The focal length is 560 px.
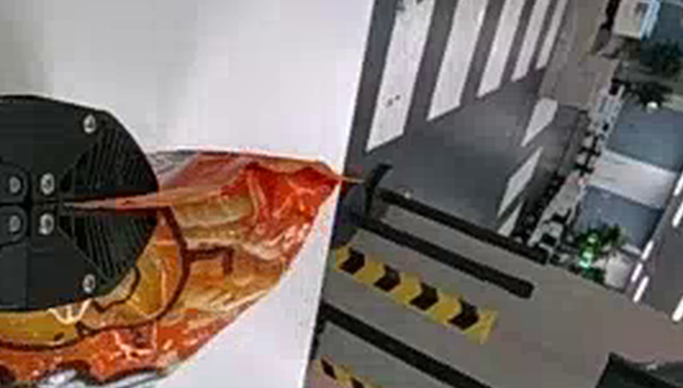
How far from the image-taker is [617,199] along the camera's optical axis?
13414mm

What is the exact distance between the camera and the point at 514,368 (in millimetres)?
2339

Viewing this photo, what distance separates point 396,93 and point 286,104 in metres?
2.263

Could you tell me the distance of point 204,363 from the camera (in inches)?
18.32

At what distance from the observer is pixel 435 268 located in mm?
2660

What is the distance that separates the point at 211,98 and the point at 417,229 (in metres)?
2.897

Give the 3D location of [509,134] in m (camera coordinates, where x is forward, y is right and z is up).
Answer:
(5.670, 1.697, 0.597)

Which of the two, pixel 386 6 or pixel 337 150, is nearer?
pixel 337 150

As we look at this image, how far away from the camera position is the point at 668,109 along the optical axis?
1256.6cm

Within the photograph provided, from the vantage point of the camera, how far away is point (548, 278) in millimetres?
2827

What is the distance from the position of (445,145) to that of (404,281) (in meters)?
1.478

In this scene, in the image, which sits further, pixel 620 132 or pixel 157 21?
pixel 620 132

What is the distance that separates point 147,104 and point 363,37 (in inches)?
9.70

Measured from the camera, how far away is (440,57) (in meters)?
2.941

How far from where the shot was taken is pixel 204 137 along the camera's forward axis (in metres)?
0.359

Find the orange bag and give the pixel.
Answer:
(237,242)

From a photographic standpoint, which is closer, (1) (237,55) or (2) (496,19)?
(1) (237,55)

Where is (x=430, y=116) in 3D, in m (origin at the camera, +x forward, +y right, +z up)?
(3.207, 0.505, 0.440)
